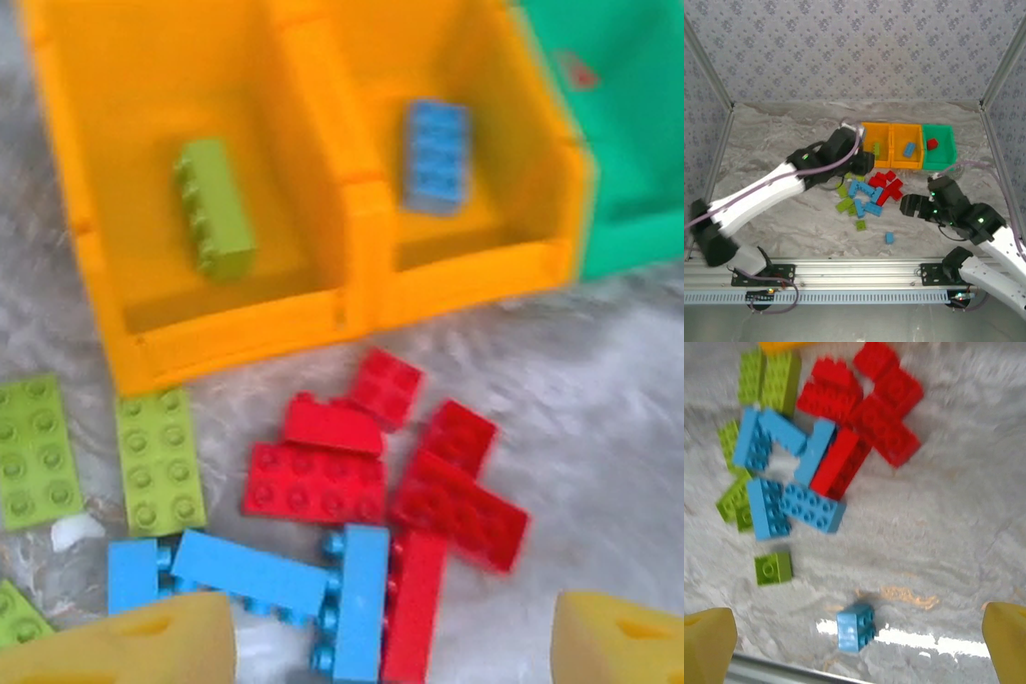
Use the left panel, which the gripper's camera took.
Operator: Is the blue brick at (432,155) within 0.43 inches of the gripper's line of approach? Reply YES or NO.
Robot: NO
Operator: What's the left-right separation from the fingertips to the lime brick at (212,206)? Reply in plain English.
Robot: 3.4 inches to the left to line up with the lime brick at (212,206).
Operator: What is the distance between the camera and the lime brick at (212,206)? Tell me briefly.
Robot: Approximately 13.6 inches.
